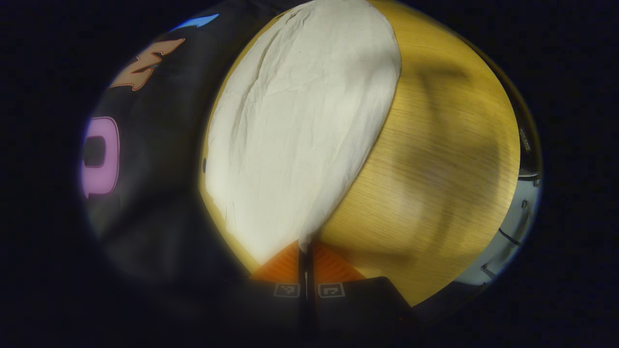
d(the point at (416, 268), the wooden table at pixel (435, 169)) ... 84 millimetres
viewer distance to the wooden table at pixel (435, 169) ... 73 millimetres
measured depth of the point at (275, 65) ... 172 millimetres
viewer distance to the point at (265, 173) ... 179 millimetres
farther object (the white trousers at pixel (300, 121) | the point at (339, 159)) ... the white trousers at pixel (300, 121)
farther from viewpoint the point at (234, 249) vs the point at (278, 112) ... the point at (234, 249)
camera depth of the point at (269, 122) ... 175 millimetres
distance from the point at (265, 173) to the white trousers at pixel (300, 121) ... 81 millimetres
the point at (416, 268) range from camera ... 76 millimetres
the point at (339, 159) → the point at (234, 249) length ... 315 millimetres
